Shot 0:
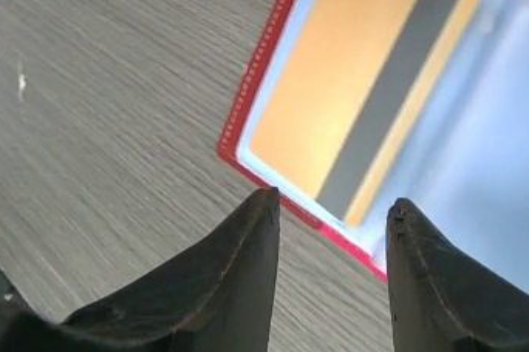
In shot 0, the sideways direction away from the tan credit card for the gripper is left.
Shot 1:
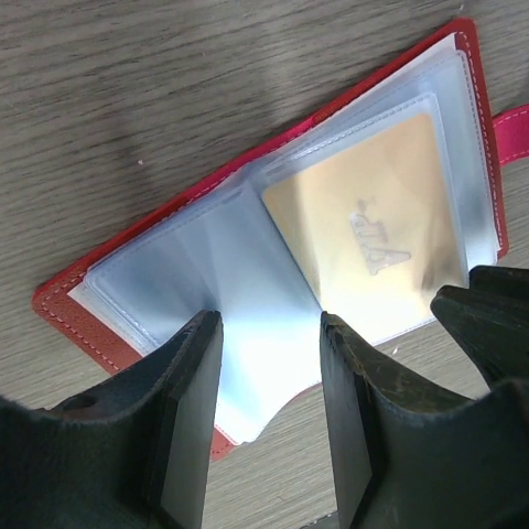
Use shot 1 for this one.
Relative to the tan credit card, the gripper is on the left.
